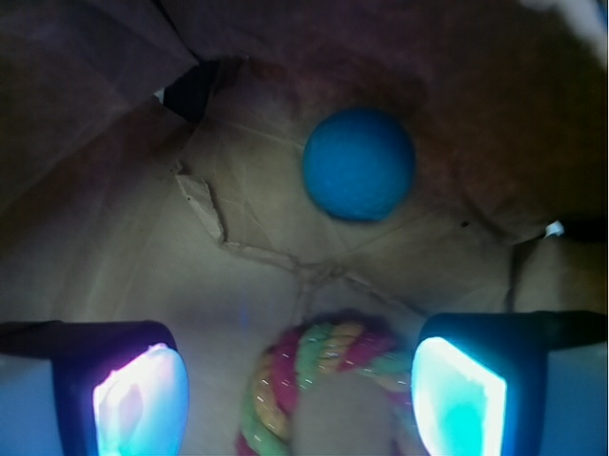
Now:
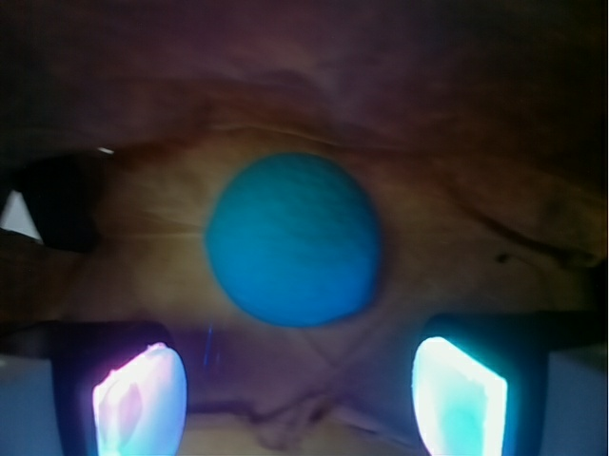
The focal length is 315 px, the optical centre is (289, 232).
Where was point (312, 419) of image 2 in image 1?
[328, 277]
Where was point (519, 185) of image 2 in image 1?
[494, 182]
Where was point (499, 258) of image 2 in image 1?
[463, 223]
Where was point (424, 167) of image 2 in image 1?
[445, 151]
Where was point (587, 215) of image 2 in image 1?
[524, 213]
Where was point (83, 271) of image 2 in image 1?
[189, 135]
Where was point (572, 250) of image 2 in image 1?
[507, 232]
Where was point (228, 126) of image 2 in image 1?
[340, 75]
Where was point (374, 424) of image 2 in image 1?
[363, 290]
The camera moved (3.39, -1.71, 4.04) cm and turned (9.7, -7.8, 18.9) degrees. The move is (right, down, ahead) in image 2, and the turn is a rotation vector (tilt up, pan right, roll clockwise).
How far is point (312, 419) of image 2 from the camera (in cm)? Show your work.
In image 1: (328, 277)
Lens distortion: small
With the camera's turn undone = (328, 277) rotated by (-9.7, 7.8, -18.9) degrees = (397, 311)
Parallax in y = 311 - 419 = -108 px
Pixels from centre = 311 - 232 = 79 px
Depth = (focal length * move down - pixels from centre * move ahead) / parallax = (315 * (-1.71) - 79 * 4.04) / (-108) = (-538.65 - 319.16) / (-108) = -857.81 / (-108) = 7.9 cm
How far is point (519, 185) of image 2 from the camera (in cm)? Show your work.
In image 1: (494, 182)
Lens distortion: too large to triangulate
Depth ~ 7.2 cm
